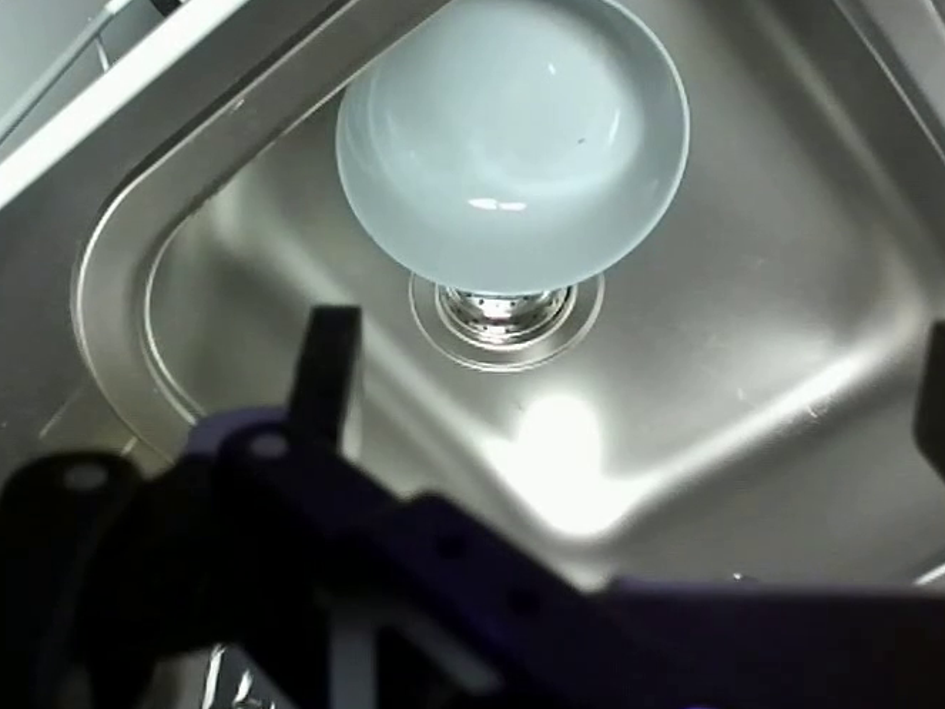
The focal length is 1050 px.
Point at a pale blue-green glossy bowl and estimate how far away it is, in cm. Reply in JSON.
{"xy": [515, 137], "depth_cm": 60.1}
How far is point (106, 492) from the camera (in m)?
0.105
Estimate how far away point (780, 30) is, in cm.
55.9
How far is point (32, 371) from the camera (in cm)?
47.7
